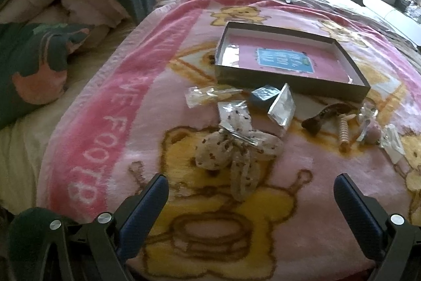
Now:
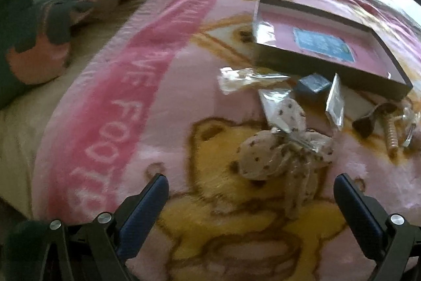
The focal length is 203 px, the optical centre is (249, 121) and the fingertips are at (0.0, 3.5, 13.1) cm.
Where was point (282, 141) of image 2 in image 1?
[226, 138]
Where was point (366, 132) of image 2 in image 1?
[313, 130]
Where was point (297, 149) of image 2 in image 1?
[239, 144]
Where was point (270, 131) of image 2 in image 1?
[218, 131]
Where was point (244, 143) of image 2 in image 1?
[199, 142]
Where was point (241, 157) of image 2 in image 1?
[197, 153]
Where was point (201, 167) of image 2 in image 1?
[169, 163]
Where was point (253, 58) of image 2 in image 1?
[216, 78]
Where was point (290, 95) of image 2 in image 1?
[243, 105]
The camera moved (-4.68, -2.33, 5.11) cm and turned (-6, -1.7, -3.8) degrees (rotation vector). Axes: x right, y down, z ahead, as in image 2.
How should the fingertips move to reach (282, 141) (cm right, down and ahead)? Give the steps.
Match in image 1: (226, 138)
Lens distortion: small
Without the rotation = (226, 138) rotated by (6, 1.7, 3.8) degrees = (232, 115)
Shift in x = 232 - 282 = -50 px
Pixels from centre = 232 - 249 = -17 px
Depth = (focal length × move right - pixels from centre × move ahead) / shift = (203 × (-4.68) - (-17) × 5.11) / (-50) = (-950.04 - (-86.87)) / (-50) = -863.17 / (-50) = 17.3 cm
Right of the camera = (x - centre x) × depth / focal length = (282 - 249) × 17.3 / 203 = 2.8 cm
Down from the camera = (y - centre y) × depth / focal length = (141 - 121) × 17.3 / 203 = 1.7 cm
Offset = (right, down, depth) - fingertips = (2.8, 1.7, 17.3) - (0.0, 3.5, 13.1) = (2.8, -1.8, 4.2) cm
Between the fingers? no
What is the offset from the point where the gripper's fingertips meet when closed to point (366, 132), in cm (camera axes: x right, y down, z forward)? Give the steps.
Match in image 1: (313, 130)
Lens distortion: too large to triangulate
Estimated depth ≈ 22.9 cm
Right of the camera ≈ 15.0 cm
Down from the camera ≈ 1.5 cm
Offset = (right, down, depth) - fingertips = (15.0, 1.5, 22.9) - (0.0, 3.5, 13.1) = (15.0, -2.0, 9.8) cm
Between the fingers? no
